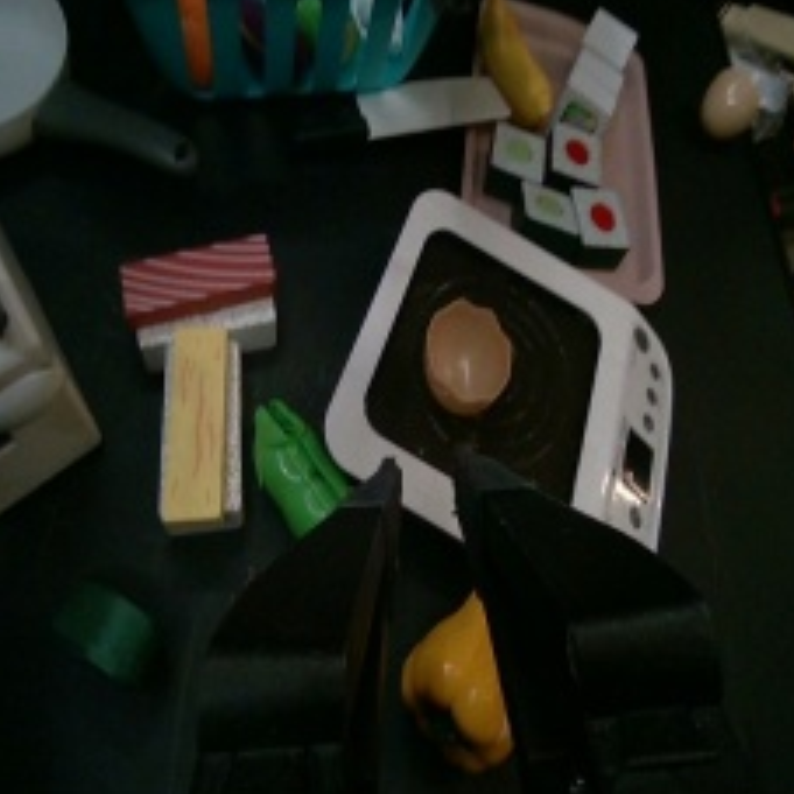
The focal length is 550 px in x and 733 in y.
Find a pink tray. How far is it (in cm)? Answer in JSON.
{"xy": [641, 225], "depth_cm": 40.0}
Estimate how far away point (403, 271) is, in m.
0.307
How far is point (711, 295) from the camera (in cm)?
39.6
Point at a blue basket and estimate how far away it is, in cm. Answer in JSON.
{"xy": [285, 22], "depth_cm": 32.0}
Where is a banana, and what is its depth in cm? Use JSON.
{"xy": [508, 57], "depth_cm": 40.4}
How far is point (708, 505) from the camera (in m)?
0.332
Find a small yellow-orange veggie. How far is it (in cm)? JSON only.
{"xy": [452, 680], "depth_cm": 22.0}
